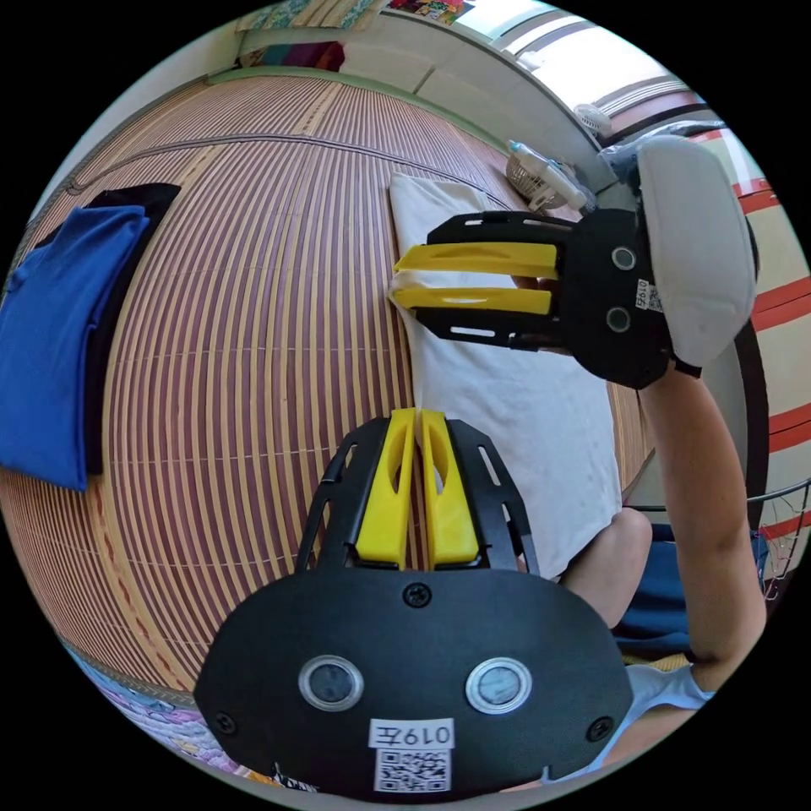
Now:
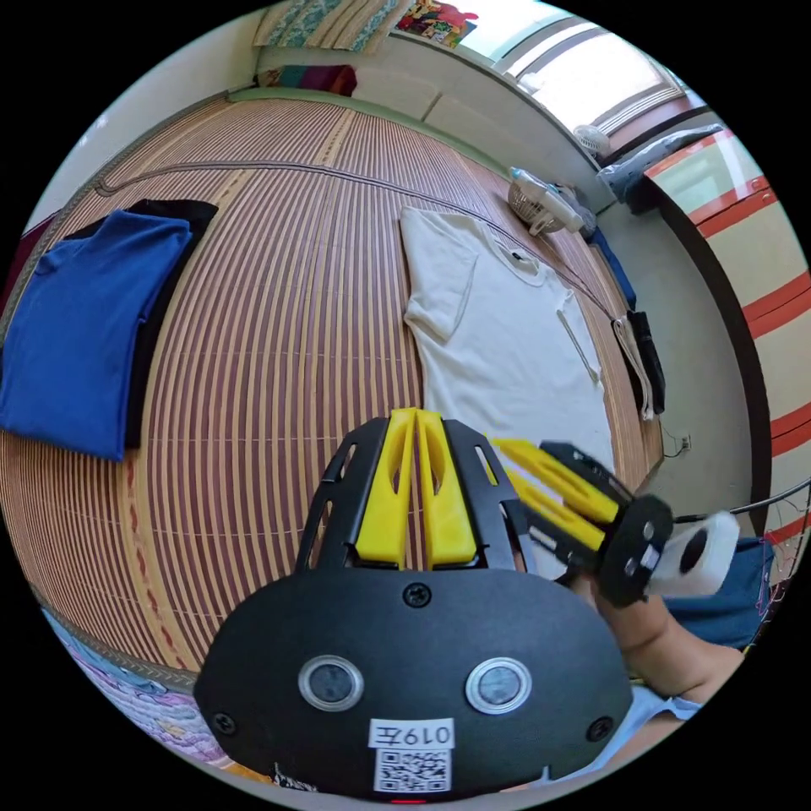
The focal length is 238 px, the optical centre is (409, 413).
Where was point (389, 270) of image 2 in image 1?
[375, 243]
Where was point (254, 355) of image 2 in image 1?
[212, 354]
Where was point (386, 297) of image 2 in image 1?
[371, 273]
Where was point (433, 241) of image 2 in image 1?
[427, 209]
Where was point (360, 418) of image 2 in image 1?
[341, 424]
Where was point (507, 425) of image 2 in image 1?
[511, 419]
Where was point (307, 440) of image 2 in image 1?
[280, 455]
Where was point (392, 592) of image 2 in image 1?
on the gripper
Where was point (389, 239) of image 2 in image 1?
[374, 207]
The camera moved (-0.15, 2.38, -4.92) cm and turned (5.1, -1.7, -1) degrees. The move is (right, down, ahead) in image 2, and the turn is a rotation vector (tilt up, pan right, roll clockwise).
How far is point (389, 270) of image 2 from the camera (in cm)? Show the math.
Same point in image 1: (375, 243)
Lens distortion: too large to triangulate
Estimated depth ≈ 34.0 cm
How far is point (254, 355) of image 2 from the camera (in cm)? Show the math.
Same point in image 1: (212, 354)
Lens distortion: too large to triangulate
Estimated depth ≈ 23.2 cm
